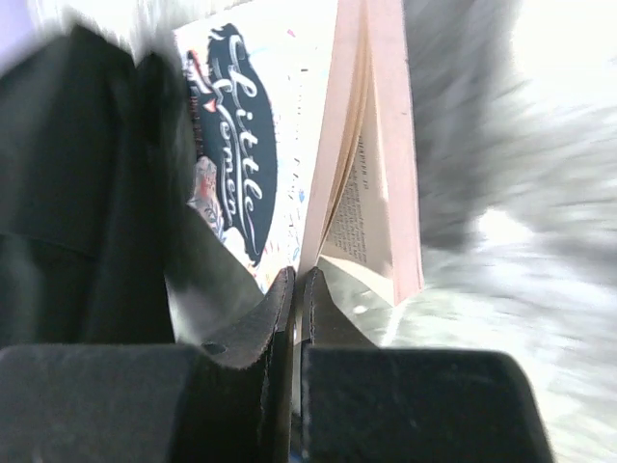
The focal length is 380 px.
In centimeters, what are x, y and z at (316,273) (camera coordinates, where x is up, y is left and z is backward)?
(-1.6, 0.0, -13.5)

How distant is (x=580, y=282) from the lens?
14.8 cm

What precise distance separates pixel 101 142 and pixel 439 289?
25.4cm

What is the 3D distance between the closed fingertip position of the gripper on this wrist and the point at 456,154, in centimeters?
8.7

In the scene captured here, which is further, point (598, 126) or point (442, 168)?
point (442, 168)

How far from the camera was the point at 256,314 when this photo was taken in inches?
3.80

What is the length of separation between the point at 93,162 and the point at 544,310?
0.957 feet

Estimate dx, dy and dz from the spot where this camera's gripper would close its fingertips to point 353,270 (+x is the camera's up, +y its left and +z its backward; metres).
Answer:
(0.001, -0.021, -0.017)

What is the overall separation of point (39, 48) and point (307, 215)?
0.261 meters

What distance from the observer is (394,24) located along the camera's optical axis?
0.119 m

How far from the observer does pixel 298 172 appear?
14.9 cm

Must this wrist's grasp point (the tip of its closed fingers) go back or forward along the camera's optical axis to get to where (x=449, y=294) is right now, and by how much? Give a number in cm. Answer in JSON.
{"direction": "forward", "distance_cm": 4.5}

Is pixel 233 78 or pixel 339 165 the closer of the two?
pixel 339 165

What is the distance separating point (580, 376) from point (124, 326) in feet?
0.922

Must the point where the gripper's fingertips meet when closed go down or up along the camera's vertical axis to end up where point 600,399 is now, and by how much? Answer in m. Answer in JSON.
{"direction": "down", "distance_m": 0.053}

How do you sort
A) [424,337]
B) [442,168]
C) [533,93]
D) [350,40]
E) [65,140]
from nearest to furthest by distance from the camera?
[350,40]
[533,93]
[442,168]
[424,337]
[65,140]

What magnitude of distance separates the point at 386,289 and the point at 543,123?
86mm

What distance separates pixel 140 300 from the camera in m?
0.294

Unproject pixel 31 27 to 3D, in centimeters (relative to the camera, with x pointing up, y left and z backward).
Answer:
(32.6, 46.0, -60.6)

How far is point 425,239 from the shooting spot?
0.636 ft

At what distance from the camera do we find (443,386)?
0.031 metres

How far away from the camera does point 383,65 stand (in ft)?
0.397

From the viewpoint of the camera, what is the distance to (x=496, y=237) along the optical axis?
0.549 ft

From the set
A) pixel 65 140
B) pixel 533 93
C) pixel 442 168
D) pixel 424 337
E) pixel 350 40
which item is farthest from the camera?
pixel 65 140

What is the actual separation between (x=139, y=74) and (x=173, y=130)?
5.2 cm

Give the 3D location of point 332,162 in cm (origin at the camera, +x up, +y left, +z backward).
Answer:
(2.3, -0.5, -13.1)

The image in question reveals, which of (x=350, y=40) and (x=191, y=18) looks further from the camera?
(x=191, y=18)
